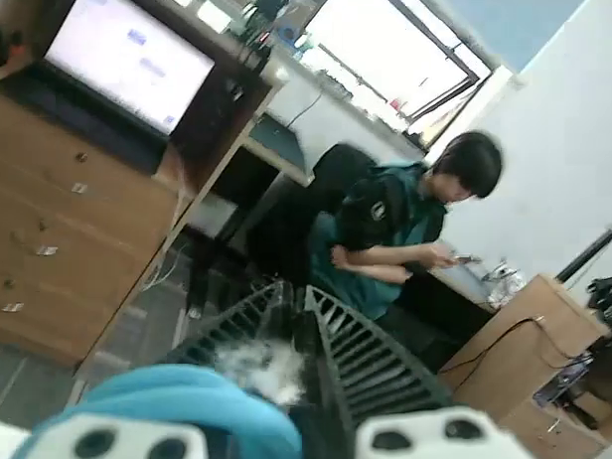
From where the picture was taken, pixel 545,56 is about 1.71 m away.
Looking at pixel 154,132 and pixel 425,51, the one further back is pixel 425,51.
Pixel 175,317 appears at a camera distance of 1.60 m.
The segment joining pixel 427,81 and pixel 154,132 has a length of 1.23 m.
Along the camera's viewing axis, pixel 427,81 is 1.89 m out.
